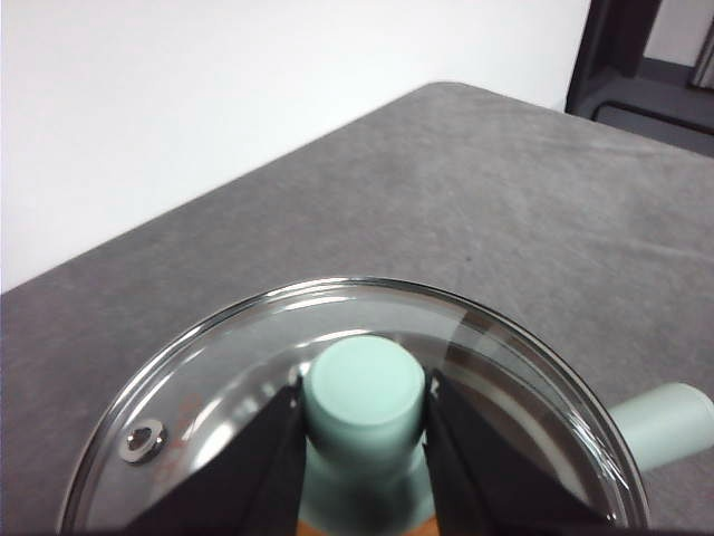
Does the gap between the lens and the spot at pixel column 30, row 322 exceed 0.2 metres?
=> Yes
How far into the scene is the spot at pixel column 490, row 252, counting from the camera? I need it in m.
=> Around 0.499 metres
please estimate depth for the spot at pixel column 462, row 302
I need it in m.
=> Around 0.199 metres
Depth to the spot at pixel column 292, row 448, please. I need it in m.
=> Around 0.098 metres
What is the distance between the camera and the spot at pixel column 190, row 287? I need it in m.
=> Around 0.458 metres
